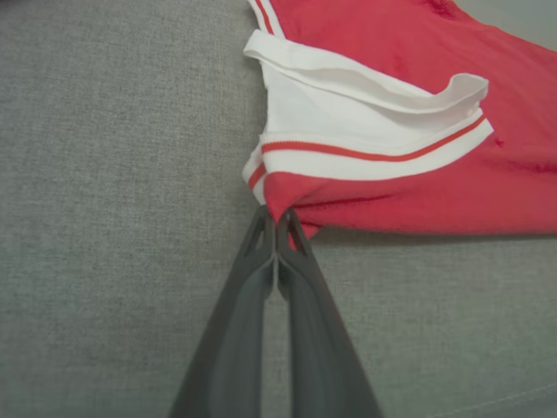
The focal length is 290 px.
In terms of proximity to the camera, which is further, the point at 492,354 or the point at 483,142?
the point at 483,142

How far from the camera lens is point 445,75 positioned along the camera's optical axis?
21.4 cm

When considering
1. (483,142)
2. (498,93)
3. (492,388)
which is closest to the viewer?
(492,388)

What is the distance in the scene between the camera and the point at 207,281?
120 millimetres

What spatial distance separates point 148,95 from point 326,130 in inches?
3.61

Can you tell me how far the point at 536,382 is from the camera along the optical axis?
17.3cm

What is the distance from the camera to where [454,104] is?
0.573ft

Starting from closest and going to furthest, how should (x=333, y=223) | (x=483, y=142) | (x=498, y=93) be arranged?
(x=333, y=223)
(x=483, y=142)
(x=498, y=93)

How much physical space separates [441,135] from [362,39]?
8.7 centimetres

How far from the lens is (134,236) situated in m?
0.115

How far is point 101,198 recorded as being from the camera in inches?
4.53

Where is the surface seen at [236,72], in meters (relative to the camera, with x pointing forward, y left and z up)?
(0.158, 0.024, 0.078)

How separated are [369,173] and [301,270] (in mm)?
85

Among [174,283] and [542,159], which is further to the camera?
[542,159]

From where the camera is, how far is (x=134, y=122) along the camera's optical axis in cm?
12.9

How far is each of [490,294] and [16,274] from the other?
232 mm

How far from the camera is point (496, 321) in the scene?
0.165m

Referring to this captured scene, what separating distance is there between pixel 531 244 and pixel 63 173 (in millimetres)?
268

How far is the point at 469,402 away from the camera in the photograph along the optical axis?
154mm

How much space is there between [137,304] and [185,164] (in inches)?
2.51

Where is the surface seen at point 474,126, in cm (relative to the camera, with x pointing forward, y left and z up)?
(19.1, -13.2, 5.5)

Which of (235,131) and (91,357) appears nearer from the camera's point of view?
(91,357)

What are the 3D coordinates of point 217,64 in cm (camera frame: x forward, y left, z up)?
(15.5, 3.4, 8.2)
